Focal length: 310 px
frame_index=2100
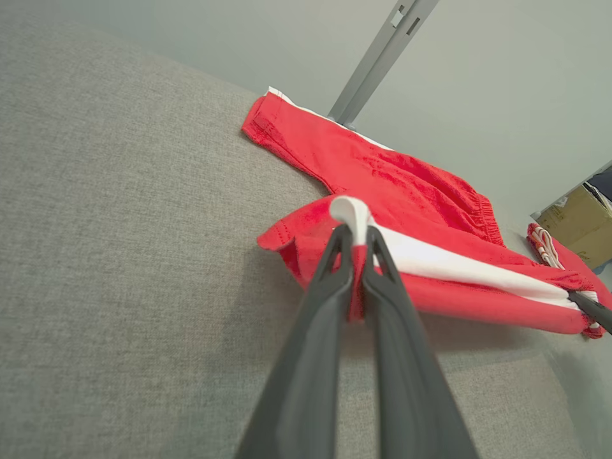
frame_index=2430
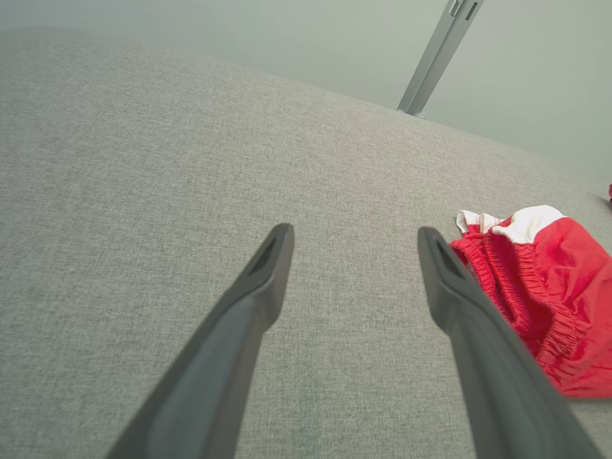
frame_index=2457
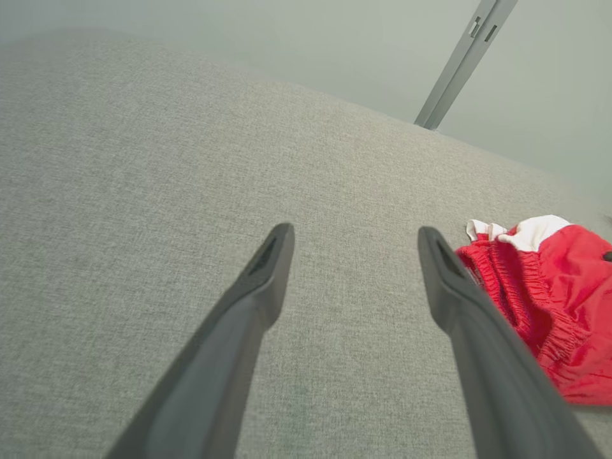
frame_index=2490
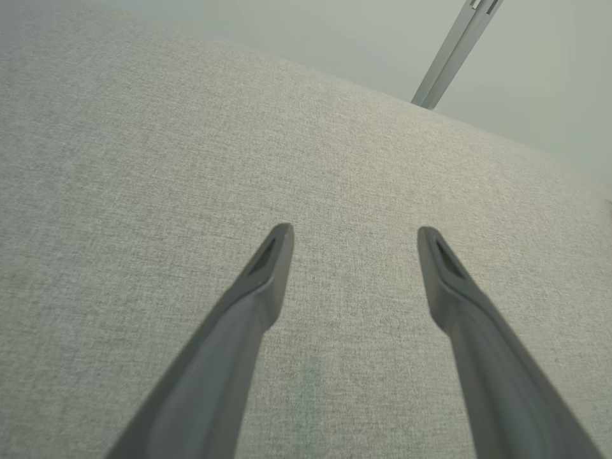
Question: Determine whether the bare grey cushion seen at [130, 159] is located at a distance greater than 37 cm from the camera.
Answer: No.

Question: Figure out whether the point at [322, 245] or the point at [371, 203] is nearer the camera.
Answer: point at [322, 245]

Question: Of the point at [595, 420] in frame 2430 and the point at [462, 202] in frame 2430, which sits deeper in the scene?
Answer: point at [462, 202] in frame 2430

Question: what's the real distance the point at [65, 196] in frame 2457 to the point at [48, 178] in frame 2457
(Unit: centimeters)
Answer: 1.9

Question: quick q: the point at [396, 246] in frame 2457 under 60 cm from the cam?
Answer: Yes.

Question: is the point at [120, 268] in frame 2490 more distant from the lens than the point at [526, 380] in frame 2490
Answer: Yes.

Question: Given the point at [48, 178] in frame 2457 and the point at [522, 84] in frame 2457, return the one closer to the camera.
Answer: point at [48, 178] in frame 2457

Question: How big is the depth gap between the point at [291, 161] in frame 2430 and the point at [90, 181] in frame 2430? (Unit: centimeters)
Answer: 6.1

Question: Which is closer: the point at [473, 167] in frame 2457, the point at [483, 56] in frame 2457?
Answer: point at [473, 167] in frame 2457

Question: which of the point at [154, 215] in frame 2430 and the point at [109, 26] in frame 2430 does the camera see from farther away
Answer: point at [109, 26] in frame 2430

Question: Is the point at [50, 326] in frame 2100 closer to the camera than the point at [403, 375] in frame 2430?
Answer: Yes.

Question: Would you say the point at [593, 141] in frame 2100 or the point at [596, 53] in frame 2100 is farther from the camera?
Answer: point at [593, 141] in frame 2100

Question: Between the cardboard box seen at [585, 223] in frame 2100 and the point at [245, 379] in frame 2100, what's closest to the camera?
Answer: point at [245, 379] in frame 2100

